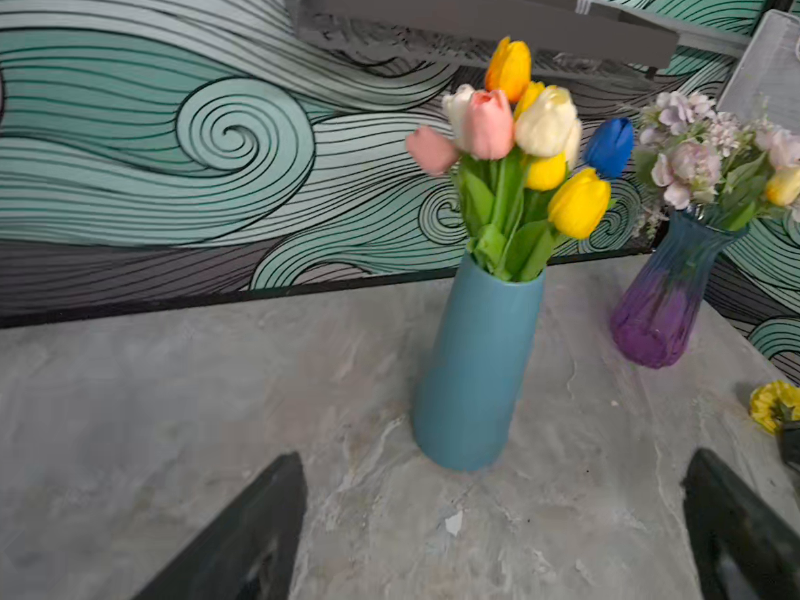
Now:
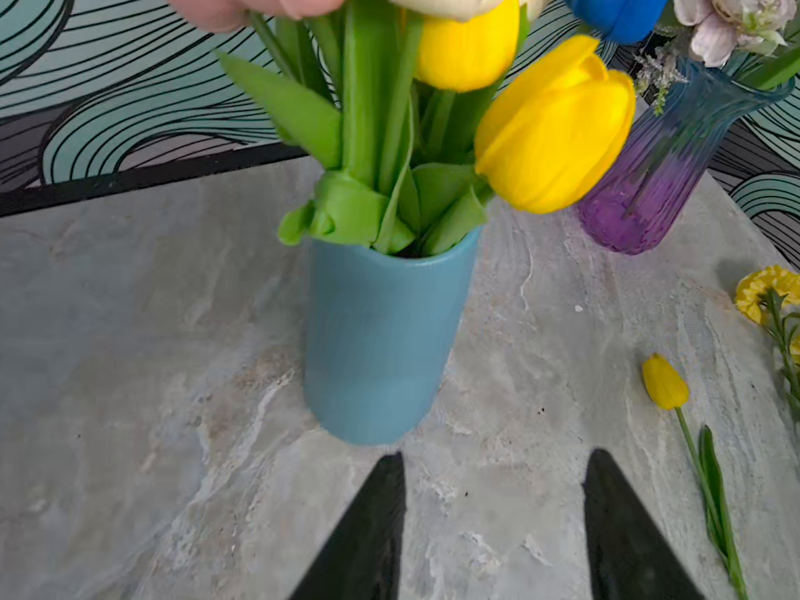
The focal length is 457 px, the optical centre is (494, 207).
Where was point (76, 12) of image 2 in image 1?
[306, 183]
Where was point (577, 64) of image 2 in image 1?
[586, 176]
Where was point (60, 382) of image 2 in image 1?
[260, 402]
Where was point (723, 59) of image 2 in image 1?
[685, 204]
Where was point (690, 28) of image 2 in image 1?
[663, 188]
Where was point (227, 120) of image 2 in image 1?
[365, 255]
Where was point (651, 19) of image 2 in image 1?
[620, 167]
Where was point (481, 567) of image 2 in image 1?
[541, 576]
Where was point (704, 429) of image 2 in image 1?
hidden
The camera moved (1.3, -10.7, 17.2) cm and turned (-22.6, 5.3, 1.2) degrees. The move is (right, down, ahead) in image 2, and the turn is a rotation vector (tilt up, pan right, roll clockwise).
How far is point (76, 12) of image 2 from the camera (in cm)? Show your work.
Match in image 1: (306, 183)
Lens distortion: small, but non-square pixels can throw off triangulation
Depth ≈ 32.9 cm
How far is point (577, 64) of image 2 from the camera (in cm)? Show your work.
Match in image 1: (586, 176)
Lens distortion: small, but non-square pixels can throw off triangulation
Depth ≈ 11.6 cm
